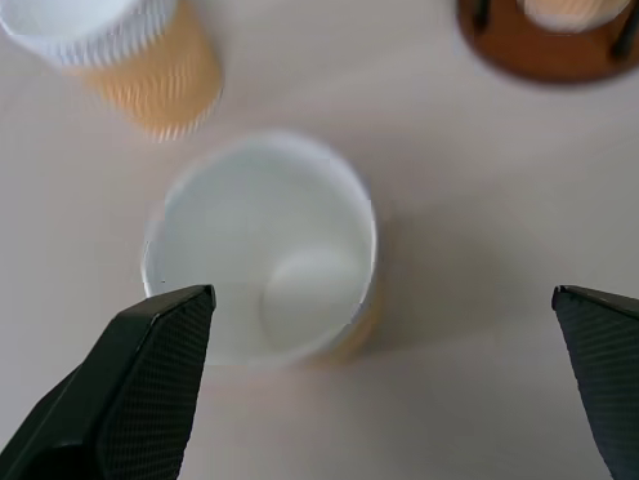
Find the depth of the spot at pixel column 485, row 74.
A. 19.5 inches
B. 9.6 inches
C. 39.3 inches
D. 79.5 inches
B
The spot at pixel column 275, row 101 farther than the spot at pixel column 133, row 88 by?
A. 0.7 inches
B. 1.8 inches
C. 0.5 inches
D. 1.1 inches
B
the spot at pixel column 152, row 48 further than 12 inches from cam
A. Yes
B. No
B
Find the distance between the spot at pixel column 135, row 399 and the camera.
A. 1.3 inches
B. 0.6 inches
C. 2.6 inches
C
